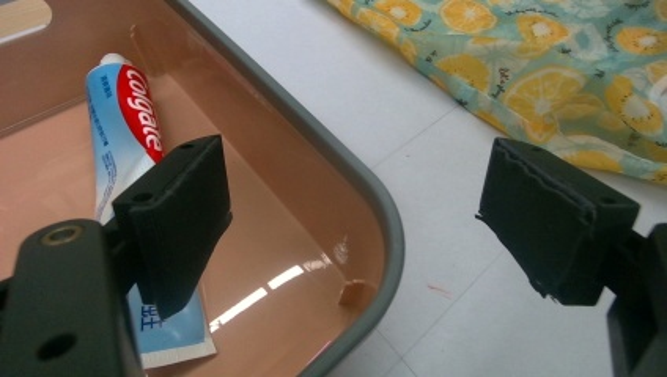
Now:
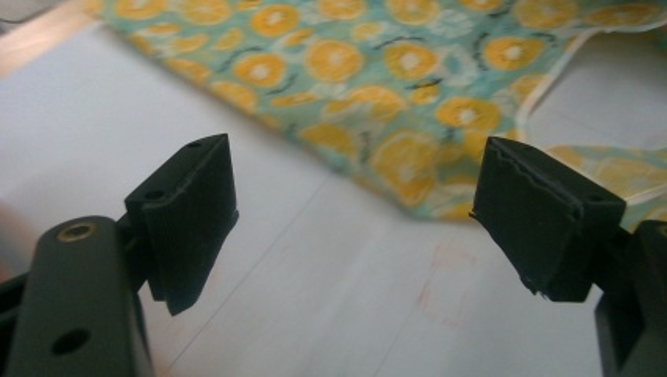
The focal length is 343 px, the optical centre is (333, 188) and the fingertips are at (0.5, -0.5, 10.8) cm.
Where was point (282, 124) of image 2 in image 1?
[422, 52]
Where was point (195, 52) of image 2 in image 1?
out of view
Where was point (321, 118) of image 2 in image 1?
[466, 48]
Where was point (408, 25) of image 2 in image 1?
[541, 1]
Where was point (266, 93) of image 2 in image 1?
[405, 29]
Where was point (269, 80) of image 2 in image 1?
[407, 21]
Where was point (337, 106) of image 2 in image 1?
[483, 40]
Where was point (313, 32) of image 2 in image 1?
out of view
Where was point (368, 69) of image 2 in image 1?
[501, 28]
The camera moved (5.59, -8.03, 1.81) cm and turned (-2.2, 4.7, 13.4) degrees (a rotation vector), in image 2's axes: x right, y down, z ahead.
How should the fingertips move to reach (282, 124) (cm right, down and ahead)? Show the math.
In image 1: (422, 52)
Lens distortion: small
With the camera's turn undone = (422, 52) rotated by (2.2, -4.7, -13.4) degrees = (359, 25)
Disparity in y = 25 - 124 = -99 px
Pixels from centre = 25 - 188 = -163 px
Depth = (focal length * move down - pixels from centre * move ahead) / disparity = (343 * (-8.03) - (-163) * 1.81) / (-99) = (-2754.29 - (-295.03)) / (-99) = -2459.26 / (-99) = 24.8 cm
Right of the camera = (x - centre x) * depth / focal length = (282 - 333) * 24.8 / 343 = -3.7 cm
Down from the camera = (y - centre y) * depth / focal length = (124 - 188) * 24.8 / 343 = -4.6 cm
Offset = (right, down, depth) - fingertips = (-3.7, -4.6, 24.8) - (0.5, -0.5, 10.8) = (-4.2, -4.1, 14.0) cm
If I closed now, would that point be between the fingertips? no
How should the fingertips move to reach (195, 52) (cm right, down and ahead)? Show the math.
In image 1: out of view, so can't triangulate
Estimated depth ~ 29.4 cm
Right of the camera ~ -11.9 cm
Down from the camera ~ -11.8 cm
Offset = (right, down, depth) - fingertips = (-11.9, -11.8, 29.4) - (0.5, -0.5, 10.8) = (-12.4, -11.3, 18.6) cm
If I closed now, would that point be between the fingertips? no
